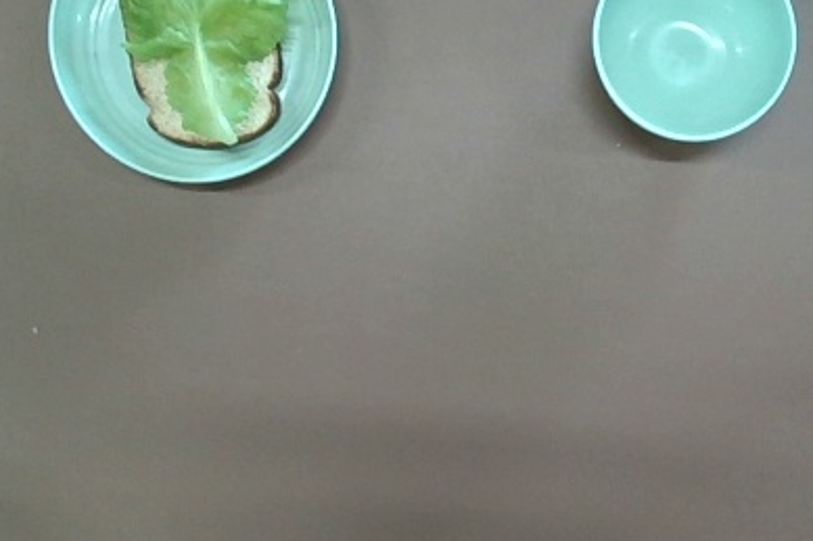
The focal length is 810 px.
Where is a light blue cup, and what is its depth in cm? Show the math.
Location: (697, 17)
Opposite edges: (594, 37), (795, 37)
Span in the image = 795 - 594 = 201 px
Physical span: about 13.4 cm
Depth = focal length * physical span / span in the image = 810 * 13.4 / 201 = 54.0 cm
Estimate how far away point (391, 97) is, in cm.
58.1
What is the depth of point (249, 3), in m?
0.547
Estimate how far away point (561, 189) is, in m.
0.585
